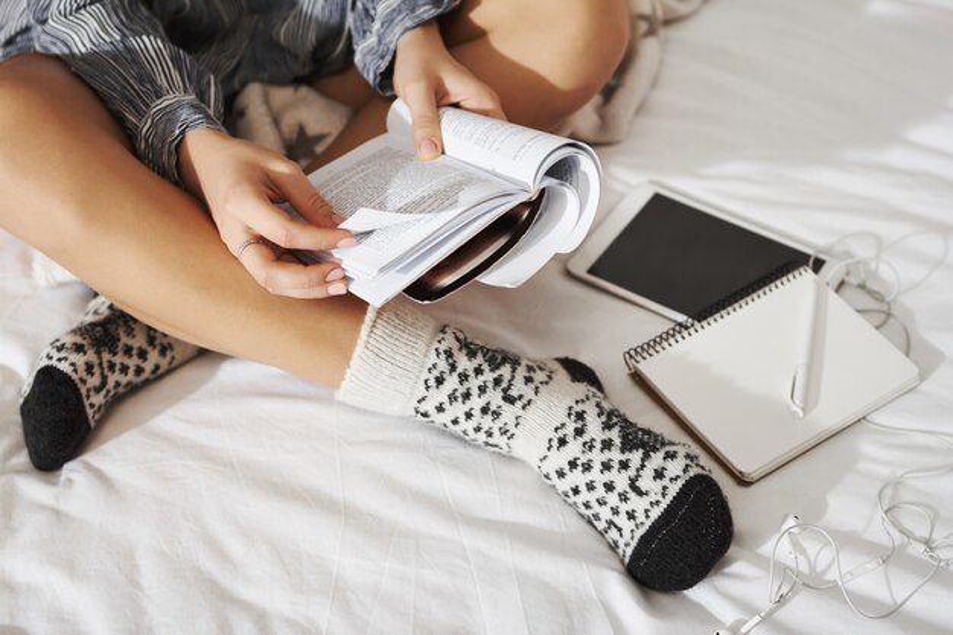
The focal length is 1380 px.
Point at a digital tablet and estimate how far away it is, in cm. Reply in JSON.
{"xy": [684, 252], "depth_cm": 113.1}
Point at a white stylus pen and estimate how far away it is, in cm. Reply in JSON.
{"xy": [806, 355], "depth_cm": 103.4}
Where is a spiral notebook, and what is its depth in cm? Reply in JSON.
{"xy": [761, 367], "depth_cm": 103.6}
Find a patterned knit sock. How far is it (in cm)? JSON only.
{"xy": [551, 439], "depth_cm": 98.1}
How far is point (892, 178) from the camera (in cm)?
117.7
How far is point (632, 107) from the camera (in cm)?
124.5
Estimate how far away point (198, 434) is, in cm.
101.4
